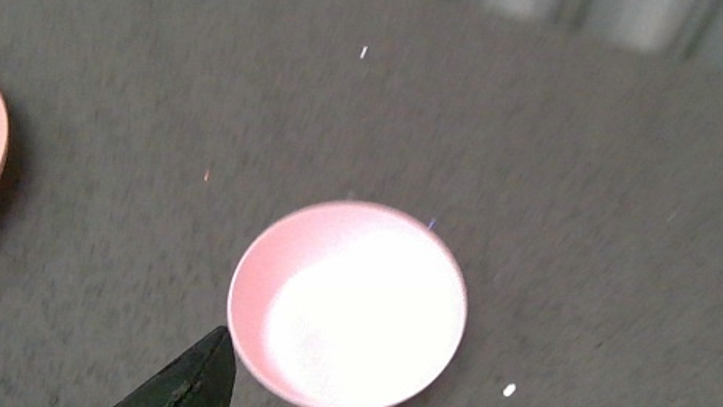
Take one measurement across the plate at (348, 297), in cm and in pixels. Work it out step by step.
Real size ≈ 12.2 cm
Edges: (228, 308), (465, 308)
Size in pixels = 465 - 228 = 237 px
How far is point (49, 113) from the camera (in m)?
0.434
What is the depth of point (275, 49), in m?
0.515
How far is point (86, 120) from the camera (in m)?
0.434
